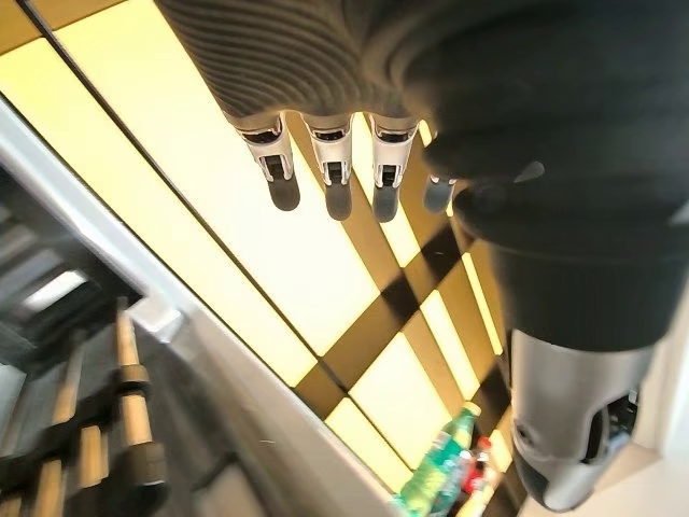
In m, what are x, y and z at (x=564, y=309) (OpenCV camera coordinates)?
(0.040, 0.006, 0.064)

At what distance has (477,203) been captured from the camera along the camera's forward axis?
2.51 inches

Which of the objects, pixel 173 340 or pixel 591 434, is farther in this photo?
pixel 173 340

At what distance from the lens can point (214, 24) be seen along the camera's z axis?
0.212 ft

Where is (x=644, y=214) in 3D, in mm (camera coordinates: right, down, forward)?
(45, -10, 51)

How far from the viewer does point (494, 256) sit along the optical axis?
0.069 meters

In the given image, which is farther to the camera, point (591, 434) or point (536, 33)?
point (591, 434)

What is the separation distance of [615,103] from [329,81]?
5.2 centimetres

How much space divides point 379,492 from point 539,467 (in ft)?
0.307

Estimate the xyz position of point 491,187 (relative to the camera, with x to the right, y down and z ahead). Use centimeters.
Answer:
(2.5, -1.6, 6.1)

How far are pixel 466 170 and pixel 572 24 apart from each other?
23 mm

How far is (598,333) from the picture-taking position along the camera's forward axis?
0.063 meters

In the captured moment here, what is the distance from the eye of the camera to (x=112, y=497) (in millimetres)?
127

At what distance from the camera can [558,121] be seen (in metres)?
0.050

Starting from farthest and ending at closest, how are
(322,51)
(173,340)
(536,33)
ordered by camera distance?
(173,340) > (322,51) > (536,33)

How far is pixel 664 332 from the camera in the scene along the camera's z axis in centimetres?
6.1

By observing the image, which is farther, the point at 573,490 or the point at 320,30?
the point at 573,490

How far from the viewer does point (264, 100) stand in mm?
81

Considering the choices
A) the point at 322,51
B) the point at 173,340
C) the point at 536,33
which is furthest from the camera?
the point at 173,340

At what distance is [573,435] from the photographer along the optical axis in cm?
7.8

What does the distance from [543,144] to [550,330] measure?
3.6 cm

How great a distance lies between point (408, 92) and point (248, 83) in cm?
3.8
